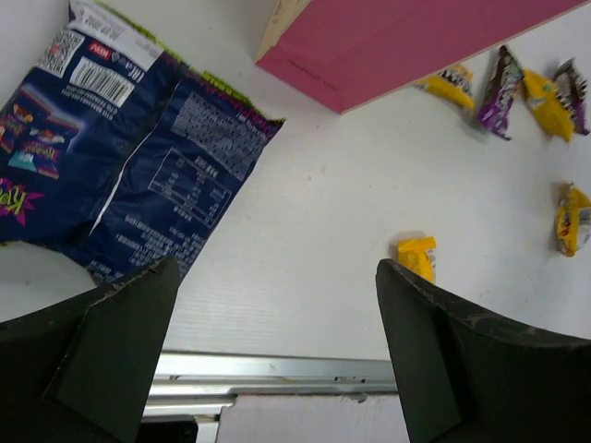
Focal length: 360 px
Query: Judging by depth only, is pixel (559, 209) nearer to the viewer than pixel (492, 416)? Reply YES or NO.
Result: NO.
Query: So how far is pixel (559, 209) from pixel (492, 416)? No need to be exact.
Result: Roughly 27 inches.
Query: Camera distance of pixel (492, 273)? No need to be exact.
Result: Roughly 21 inches.
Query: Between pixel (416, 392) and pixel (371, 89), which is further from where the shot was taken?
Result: Pixel (371, 89).
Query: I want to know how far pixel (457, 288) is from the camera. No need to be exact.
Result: Roughly 20 inches.
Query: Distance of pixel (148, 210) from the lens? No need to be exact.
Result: Roughly 10 inches.
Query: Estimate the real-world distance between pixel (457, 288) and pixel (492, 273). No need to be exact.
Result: Roughly 3 inches.
